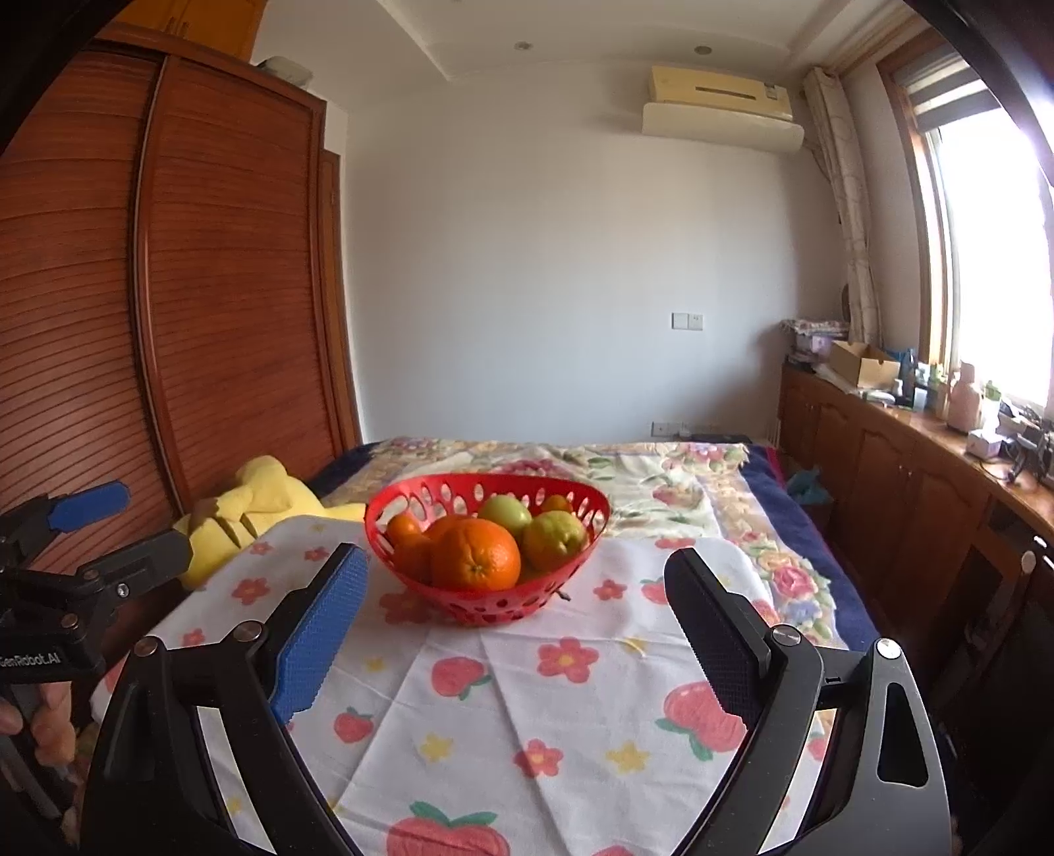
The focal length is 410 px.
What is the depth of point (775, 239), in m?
1.638
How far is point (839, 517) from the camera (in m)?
1.277
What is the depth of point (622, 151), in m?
1.657
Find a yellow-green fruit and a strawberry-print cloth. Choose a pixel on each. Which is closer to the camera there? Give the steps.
Yellow-green fruit: pixel (556, 539), depth ≈ 33.8 cm
Strawberry-print cloth: pixel (560, 711), depth ≈ 26.5 cm
Compare the depths: 26.5 < 33.8
Closer: strawberry-print cloth
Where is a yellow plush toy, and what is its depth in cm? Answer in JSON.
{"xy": [264, 503], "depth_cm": 71.0}
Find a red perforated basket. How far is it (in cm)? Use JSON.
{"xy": [483, 610], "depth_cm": 32.0}
